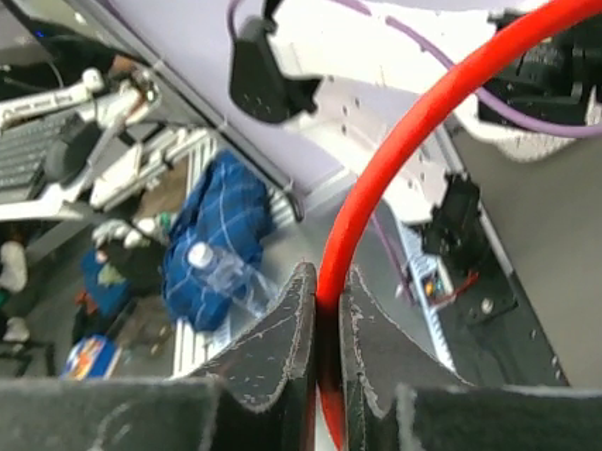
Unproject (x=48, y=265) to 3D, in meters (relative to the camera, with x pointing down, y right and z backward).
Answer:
(0.242, -1.538, -3.513)

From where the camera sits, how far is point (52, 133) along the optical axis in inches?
31.27

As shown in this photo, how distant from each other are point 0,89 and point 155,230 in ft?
2.838

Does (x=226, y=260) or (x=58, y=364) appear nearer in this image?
(x=226, y=260)

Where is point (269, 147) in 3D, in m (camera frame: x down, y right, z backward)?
(-0.135, -0.052, -0.956)

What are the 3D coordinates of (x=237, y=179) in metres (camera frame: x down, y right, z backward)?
(-0.093, -0.126, -1.125)

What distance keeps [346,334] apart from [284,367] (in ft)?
0.055

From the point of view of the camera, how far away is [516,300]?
65.7 centimetres

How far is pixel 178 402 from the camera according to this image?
3.4cm

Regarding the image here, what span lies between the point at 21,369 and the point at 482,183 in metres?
3.049

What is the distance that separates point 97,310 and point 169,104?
2.157 m

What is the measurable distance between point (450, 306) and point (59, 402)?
0.716 m

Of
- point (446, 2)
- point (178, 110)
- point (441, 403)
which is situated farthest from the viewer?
point (178, 110)

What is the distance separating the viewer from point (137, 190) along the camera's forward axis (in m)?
1.526

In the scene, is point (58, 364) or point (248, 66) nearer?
point (248, 66)

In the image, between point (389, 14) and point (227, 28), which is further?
point (227, 28)

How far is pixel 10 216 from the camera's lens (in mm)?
763

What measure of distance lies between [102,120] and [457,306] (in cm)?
53.4

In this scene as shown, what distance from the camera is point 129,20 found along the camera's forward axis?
785 mm

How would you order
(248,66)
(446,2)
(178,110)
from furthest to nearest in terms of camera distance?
(178,110), (446,2), (248,66)

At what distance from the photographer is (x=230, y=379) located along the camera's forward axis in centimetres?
7.6

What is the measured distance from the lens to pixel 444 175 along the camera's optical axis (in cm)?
62.7

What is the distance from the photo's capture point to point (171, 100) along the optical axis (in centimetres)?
86.0
